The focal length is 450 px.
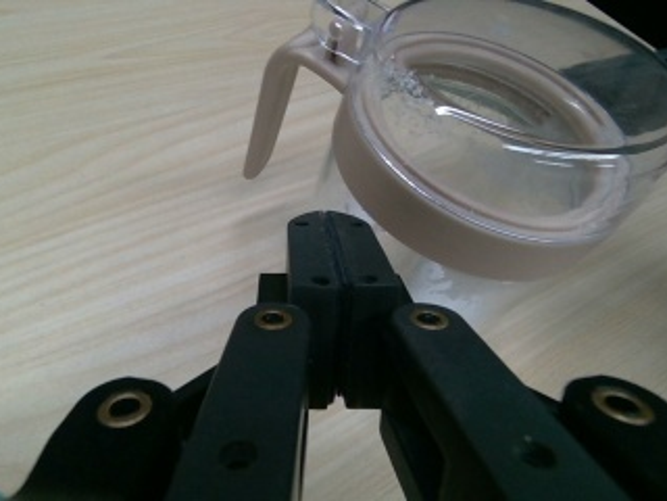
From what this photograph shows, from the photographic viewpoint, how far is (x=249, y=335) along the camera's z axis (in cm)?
7.0

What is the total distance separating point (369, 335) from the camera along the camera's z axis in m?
0.084

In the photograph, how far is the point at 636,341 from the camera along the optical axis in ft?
0.719

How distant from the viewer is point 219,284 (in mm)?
178

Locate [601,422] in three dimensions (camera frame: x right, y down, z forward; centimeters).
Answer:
(3.3, 2.1, 5.8)

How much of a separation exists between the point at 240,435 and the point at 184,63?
0.813 ft

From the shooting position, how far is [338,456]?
0.155 metres

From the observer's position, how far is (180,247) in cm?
18.3

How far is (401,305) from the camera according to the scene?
8.2 centimetres

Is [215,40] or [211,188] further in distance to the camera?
[215,40]

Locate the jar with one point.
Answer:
(497,157)

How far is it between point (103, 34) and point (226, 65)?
7.3 cm

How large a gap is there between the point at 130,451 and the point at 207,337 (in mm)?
117

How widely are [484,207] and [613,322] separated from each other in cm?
14.1

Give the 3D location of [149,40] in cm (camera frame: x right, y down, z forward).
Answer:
(-10.8, -12.3, 25.4)

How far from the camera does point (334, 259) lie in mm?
94

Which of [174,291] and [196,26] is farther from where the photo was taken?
[196,26]

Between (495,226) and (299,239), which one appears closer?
(299,239)
